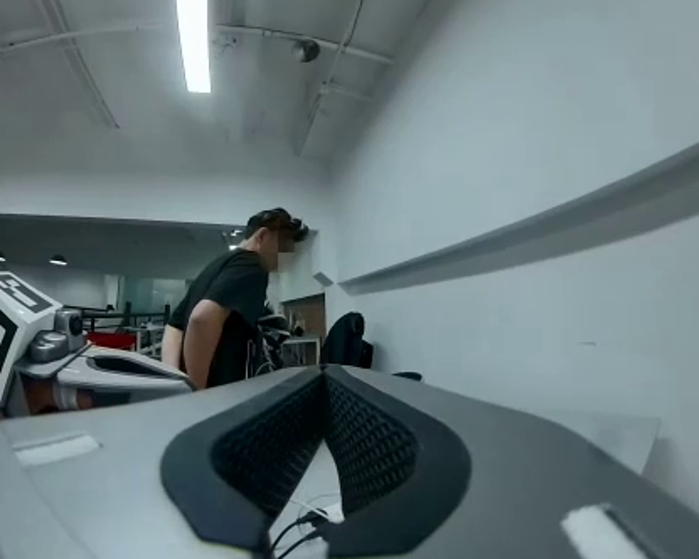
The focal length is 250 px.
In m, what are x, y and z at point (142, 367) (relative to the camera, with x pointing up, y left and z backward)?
(-0.085, 0.180, -0.182)

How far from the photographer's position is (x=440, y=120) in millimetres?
1253

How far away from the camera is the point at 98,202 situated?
6.708 feet

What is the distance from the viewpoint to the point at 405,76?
1502 mm

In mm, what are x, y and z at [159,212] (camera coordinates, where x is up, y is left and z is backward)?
(699, 2160, -2363)

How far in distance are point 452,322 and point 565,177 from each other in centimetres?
101.3

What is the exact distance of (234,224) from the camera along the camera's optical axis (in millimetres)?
2733

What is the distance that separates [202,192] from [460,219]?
2.755 metres

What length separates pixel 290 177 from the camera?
9.943 ft

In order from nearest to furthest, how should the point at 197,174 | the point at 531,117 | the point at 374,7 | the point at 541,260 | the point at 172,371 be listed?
1. the point at 172,371
2. the point at 531,117
3. the point at 541,260
4. the point at 374,7
5. the point at 197,174

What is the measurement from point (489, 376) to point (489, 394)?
0.099 meters

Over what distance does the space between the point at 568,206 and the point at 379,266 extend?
4.697ft

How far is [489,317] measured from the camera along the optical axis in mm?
1247

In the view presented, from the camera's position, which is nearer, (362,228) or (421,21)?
(421,21)

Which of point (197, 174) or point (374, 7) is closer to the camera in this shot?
point (374, 7)

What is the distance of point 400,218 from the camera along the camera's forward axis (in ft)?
5.733

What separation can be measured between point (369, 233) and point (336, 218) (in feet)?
3.201

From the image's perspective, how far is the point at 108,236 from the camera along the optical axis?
387.1 centimetres

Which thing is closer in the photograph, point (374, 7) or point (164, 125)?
point (374, 7)

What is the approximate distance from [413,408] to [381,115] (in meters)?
2.329

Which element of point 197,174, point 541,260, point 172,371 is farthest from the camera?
point 197,174

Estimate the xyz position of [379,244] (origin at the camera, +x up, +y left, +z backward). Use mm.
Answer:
(278, -249, -2039)

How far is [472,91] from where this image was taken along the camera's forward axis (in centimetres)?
99.9
